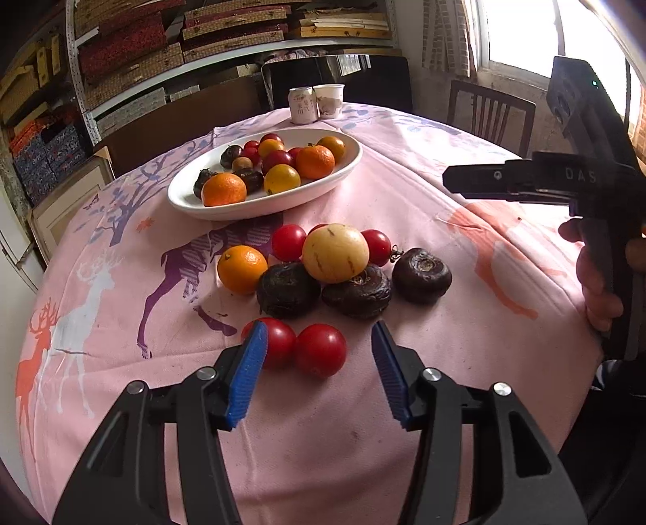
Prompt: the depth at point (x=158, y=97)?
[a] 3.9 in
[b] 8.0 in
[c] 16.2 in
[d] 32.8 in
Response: d

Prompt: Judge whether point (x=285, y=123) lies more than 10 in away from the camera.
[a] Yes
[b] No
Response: a

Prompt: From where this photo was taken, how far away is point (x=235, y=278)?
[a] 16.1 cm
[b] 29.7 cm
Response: a

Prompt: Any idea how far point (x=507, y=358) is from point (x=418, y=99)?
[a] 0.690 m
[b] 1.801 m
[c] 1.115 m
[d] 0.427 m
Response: b

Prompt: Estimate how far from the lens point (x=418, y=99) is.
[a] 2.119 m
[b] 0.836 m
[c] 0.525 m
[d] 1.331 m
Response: d

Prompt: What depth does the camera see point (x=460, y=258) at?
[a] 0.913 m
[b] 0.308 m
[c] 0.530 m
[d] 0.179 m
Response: d

